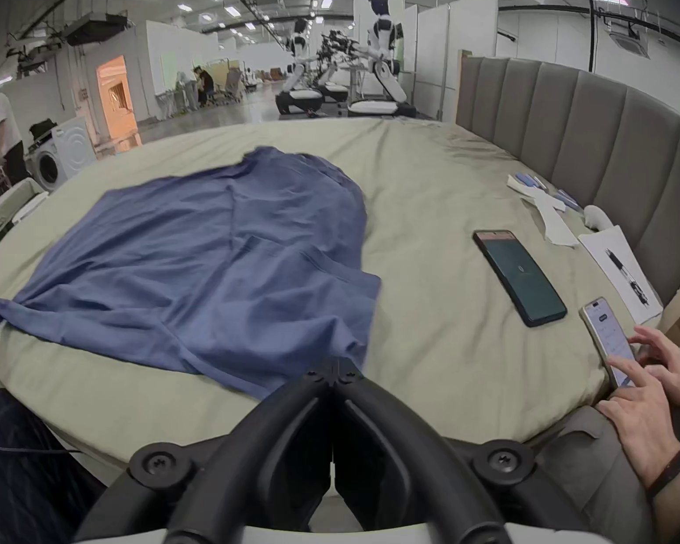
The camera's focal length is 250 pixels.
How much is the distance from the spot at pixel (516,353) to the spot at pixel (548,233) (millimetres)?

About 272 millimetres, straight-line.

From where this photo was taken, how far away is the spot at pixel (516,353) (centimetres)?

It's roughly 20.1 centimetres from the lens.

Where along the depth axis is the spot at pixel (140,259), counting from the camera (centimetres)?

Approximately 26.7 centimetres.

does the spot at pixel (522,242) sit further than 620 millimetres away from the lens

no

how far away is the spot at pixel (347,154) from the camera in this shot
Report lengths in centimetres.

About 55.5 centimetres.

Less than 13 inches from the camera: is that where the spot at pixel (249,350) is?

yes

